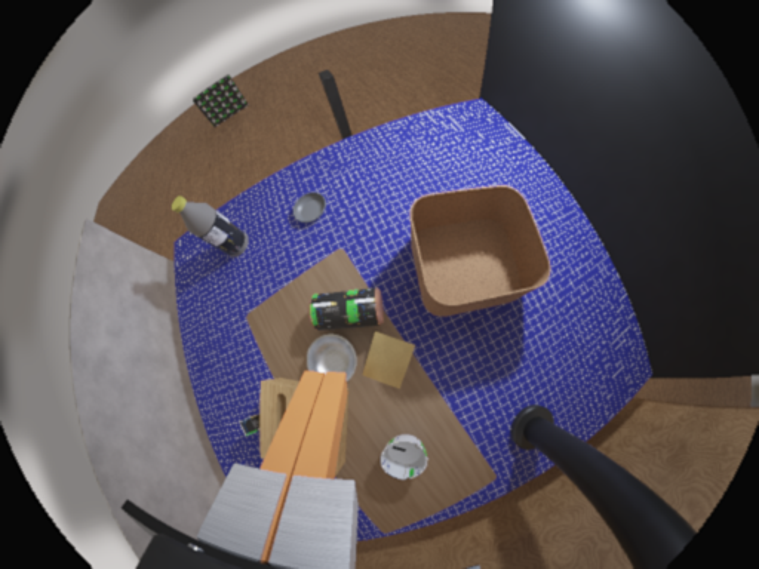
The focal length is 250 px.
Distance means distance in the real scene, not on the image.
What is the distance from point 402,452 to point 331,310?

around 0.29m

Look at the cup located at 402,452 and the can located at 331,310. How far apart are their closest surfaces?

around 0.20m

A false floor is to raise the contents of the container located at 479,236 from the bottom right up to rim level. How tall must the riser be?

around 0.12m

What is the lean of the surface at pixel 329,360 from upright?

around 88 degrees

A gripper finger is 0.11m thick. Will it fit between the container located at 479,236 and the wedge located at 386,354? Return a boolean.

false

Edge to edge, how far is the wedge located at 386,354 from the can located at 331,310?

around 0.01m

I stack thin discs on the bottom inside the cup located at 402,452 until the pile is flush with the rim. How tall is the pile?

around 0.05m

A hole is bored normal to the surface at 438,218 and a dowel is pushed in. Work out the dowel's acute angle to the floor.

around 1 degree

